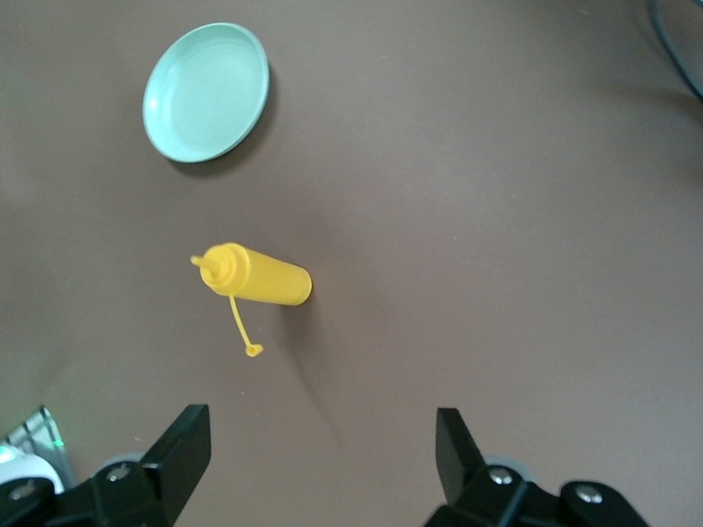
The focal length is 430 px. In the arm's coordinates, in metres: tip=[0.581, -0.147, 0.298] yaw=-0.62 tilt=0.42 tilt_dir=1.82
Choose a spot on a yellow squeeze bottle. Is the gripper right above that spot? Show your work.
Yellow squeeze bottle: pixel (235, 271)
Where the gripper would land: (435, 363)
Error right in the picture ≈ -0.148 m
Error up in the picture ≈ 0.086 m
Picture right, in the arm's axes = (cos(yaw), sin(yaw)) = (cos(-0.62), sin(-0.62)) = (0.814, -0.581)
Picture up, in the arm's axes = (-sin(yaw), cos(yaw)) = (0.581, 0.814)
Move = error right × picture right + error up × picture up = -0.148 × (0.814, -0.581) + 0.086 × (0.581, 0.814) = (-0.071, 0.156) m
New position = tip + move = (0.581, -0.147) + (-0.071, 0.156) = (0.510, 0.009) m
Distance to move = √((-0.071)² + 0.156²) = 0.171 m
Lined up (within 0.02 m)? 0.171 ≥ 0.02, so no
